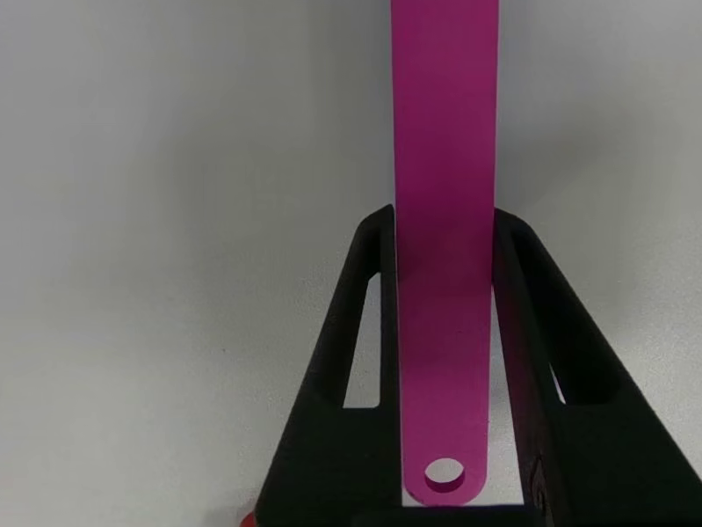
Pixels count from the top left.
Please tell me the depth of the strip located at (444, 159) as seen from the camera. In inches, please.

Close to 4.2 inches.

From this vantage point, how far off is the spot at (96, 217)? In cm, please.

I'd say 14.1 centimetres.

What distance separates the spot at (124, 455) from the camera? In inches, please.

I'd estimate 6.3 inches.

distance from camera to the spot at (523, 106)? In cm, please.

Close to 12.2 centimetres.

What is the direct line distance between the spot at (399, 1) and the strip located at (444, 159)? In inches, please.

Looks like 1.1 inches.

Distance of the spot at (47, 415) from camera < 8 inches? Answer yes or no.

yes

